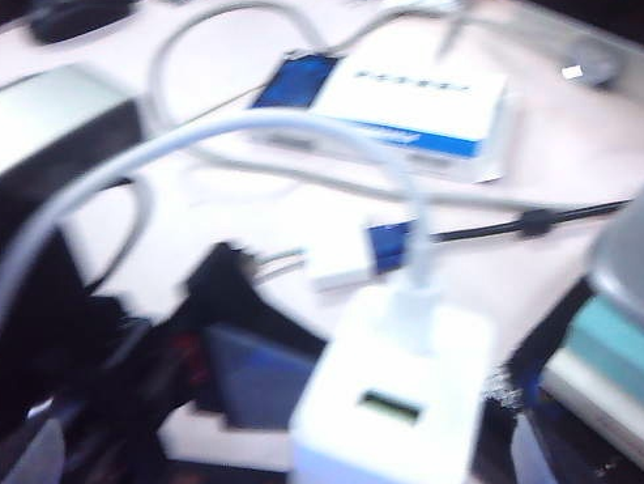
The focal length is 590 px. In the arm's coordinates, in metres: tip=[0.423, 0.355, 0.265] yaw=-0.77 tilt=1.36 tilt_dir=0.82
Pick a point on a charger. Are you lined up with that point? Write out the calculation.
Charger: pixel (395, 407)
Going straight down, the gripper lands at: (301, 465)
Gap right in the image ≈ 0.018 m
Gap up in the image ≈ 0.012 m
Image right, in the arm's axes = (cos(yaw), sin(yaw)) = (cos(-0.77), sin(-0.77)) = (0.718, -0.696)
Image up, in the arm's axes = (-sin(yaw), cos(yaw)) = (0.696, 0.718)
Move = gap right × image right + gap up × image up = 0.018 × (0.718, -0.696) + 0.012 × (0.696, 0.718) = (0.021, -0.004) m
New position = tip + move = (0.423, 0.355) + (0.021, -0.004) = (0.444, 0.351) m
Distance to move = √(0.021² + (-0.004)²) = 0.021 m
Lined up (within 0.02 m)? 0.021 ≥ 0.02, so no
